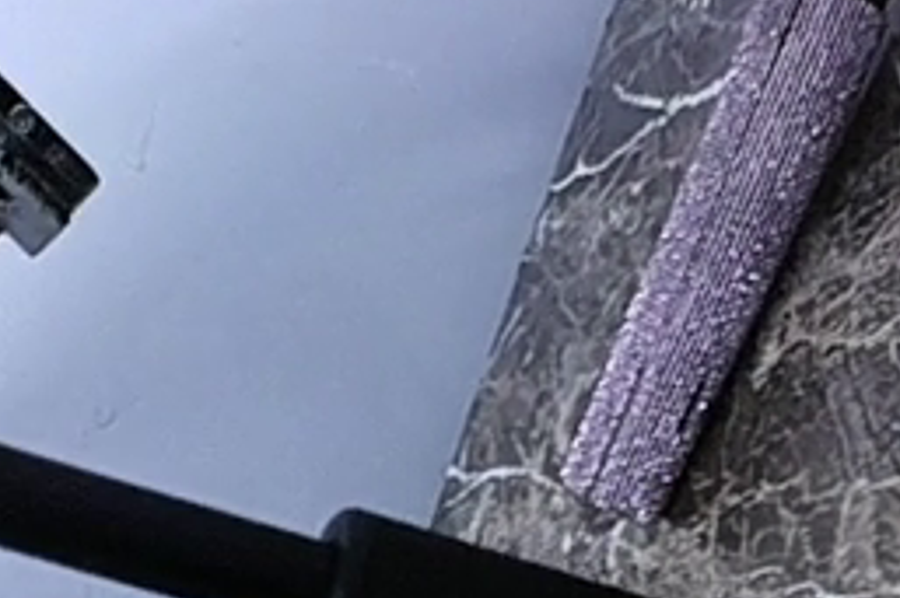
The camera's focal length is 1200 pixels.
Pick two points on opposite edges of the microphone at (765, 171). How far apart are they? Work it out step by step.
True size ≈ 3.8 cm
Endpoints: (699, 145), (814, 190)
Apparent size = √((814 − 699)² + (190 − 145)²) = 123 px
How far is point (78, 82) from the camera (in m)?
0.604
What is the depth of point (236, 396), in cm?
65.8
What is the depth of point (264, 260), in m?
0.650
